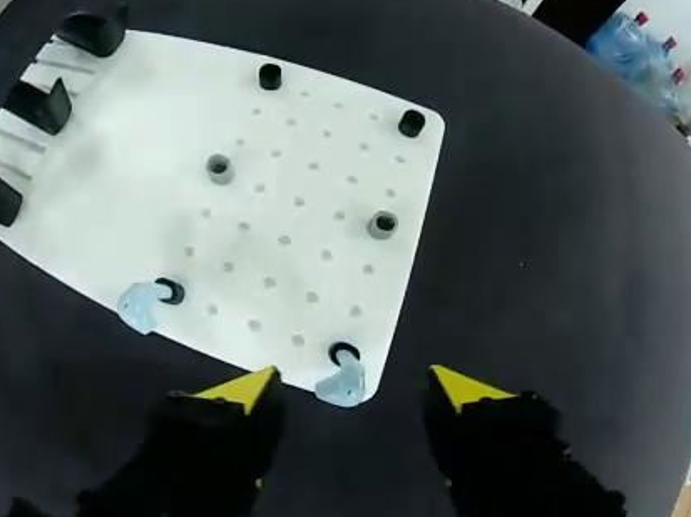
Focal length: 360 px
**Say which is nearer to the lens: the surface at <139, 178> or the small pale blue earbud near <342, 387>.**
small pale blue earbud near <342, 387>

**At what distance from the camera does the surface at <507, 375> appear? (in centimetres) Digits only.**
16.5

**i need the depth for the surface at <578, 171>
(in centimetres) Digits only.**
20.3

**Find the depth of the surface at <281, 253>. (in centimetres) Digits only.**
15.6

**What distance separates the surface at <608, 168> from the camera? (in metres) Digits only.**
0.210

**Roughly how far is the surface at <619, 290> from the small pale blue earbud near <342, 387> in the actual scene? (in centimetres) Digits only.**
20.3

